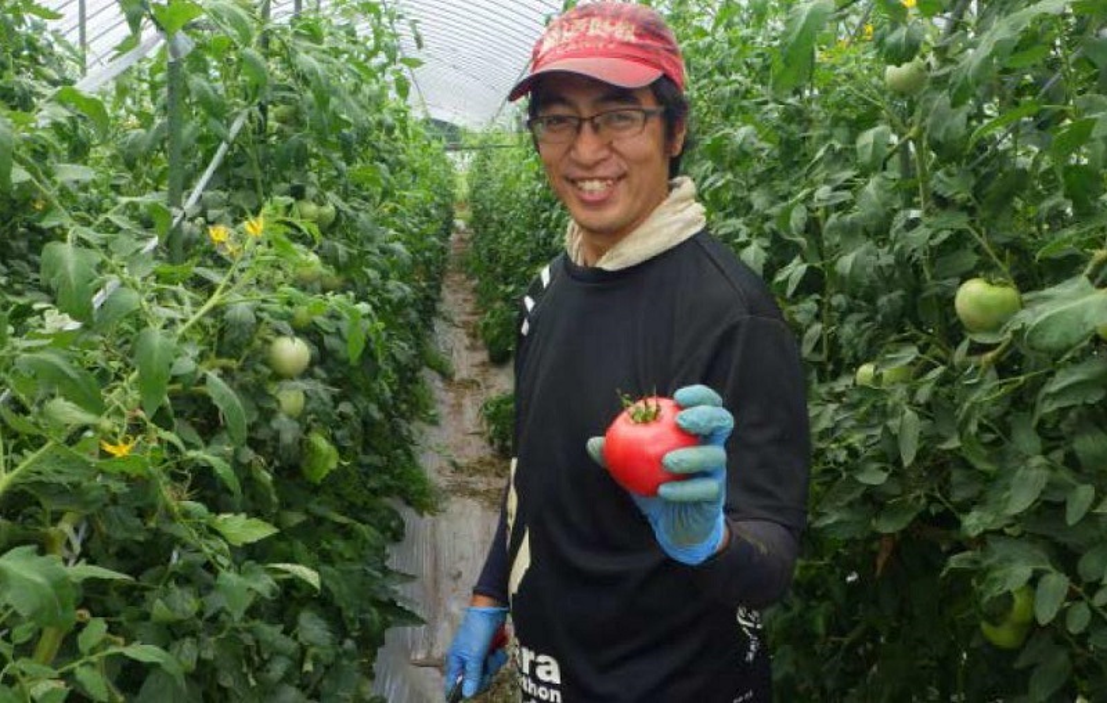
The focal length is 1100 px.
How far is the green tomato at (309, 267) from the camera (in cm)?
205.5
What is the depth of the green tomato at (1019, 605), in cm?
158.4
